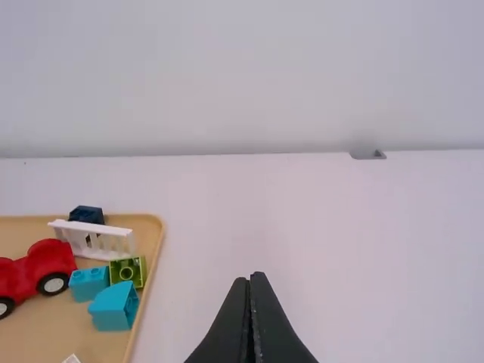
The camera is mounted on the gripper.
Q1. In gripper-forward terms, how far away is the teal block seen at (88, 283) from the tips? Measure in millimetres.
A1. Still 142mm.

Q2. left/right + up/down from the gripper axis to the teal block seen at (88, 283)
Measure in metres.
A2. Go 0.155m to the left and 0.137m down.

